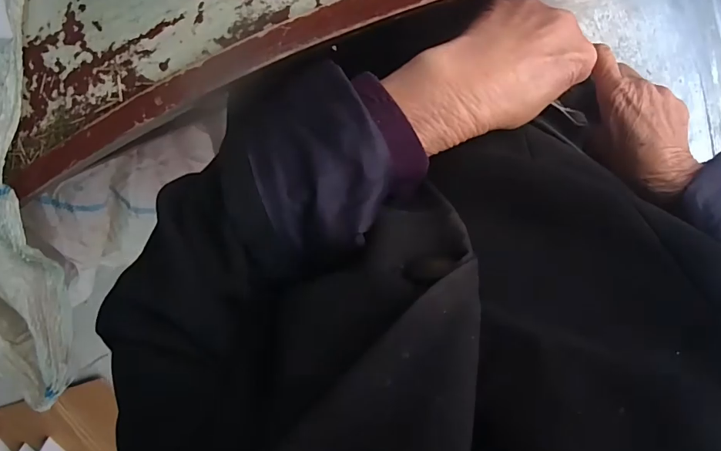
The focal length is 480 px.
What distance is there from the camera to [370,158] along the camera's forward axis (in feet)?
0.693

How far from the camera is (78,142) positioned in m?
0.258

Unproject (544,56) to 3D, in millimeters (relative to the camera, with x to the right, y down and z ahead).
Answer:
(98, -91, 232)

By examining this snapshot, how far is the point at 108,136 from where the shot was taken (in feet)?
0.840

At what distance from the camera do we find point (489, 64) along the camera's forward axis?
22.9 cm

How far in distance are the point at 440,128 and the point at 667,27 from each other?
1.003 m

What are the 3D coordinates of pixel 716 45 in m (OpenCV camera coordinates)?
(0.894, -0.453, 0.894)

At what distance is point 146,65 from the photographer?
10.12 inches

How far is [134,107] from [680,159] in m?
0.347

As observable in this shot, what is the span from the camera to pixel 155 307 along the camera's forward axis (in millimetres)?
220

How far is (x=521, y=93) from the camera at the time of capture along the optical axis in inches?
9.13

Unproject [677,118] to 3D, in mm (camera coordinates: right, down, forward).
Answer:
(223, -75, 277)

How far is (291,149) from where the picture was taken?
0.218 metres

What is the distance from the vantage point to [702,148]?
3.099ft

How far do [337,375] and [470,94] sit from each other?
0.492ft
